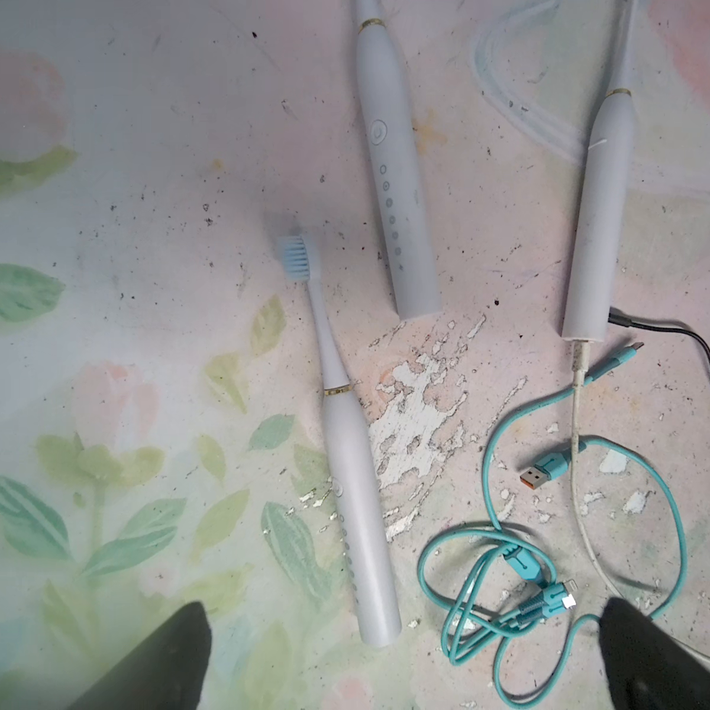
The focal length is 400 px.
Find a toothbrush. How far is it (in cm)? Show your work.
Position in the image: (343, 418)
Edges: (302, 236), (387, 644)
Span in the image = sqrt((387 - 302)^2 + (644 - 236)^2) = 417 px
Physical span ≈ 20.9 cm
Distance from the camera = focal length * physical span / span in the image = 400 * 20.9 / 417 = 20.0 cm
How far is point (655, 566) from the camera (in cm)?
28.9
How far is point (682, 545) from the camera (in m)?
0.280
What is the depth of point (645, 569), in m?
0.287
